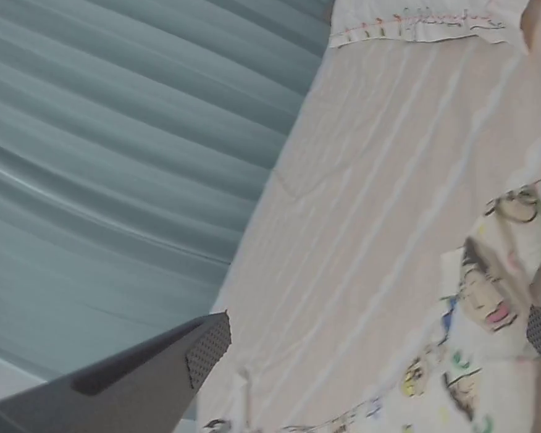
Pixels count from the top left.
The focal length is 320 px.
Which sits closer to the camera, the point at (264, 207) or the point at (352, 287), in this frame? Answer: point at (352, 287)
I want to know how far the point at (469, 170) is from the point at (352, 287). Measure in cm. Digits only. Answer: 21.8
Is it the point at (289, 383) or the point at (469, 170) that's closer to the camera? Answer: point at (469, 170)
distance camera the point at (448, 28)
Measure in cm. Digits only. Answer: 28.8
Relative to the camera, is the point at (167, 81) farther off than the point at (506, 46)? Answer yes or no. Answer: Yes.
Distance, the point at (448, 28) to the point at (289, 383)? Measure in cm. Digits only. Answer: 56.9
